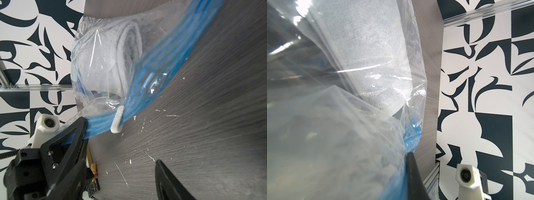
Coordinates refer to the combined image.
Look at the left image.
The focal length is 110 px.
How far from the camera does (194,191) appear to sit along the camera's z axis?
152mm

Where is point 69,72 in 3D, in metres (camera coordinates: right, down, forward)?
(-0.469, -0.185, 0.772)

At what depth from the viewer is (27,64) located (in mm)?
596

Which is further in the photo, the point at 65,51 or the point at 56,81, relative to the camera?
the point at 56,81

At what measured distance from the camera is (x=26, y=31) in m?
0.48

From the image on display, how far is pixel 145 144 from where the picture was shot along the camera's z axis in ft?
0.72

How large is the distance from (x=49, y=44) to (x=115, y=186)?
70.6 cm

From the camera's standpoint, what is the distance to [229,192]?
123 mm

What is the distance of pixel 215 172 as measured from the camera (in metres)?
0.13

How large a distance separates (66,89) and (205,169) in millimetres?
968

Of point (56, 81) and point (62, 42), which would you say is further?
point (56, 81)

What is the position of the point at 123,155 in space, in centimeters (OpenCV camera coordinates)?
(-2.6, 13.6, 29.0)

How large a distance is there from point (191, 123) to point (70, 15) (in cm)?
65.5

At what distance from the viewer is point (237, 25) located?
0.11 m

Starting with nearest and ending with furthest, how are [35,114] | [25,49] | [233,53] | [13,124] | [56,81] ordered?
1. [233,53]
2. [25,49]
3. [13,124]
4. [35,114]
5. [56,81]

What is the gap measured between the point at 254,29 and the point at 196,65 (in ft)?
0.15

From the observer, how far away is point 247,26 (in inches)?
4.12
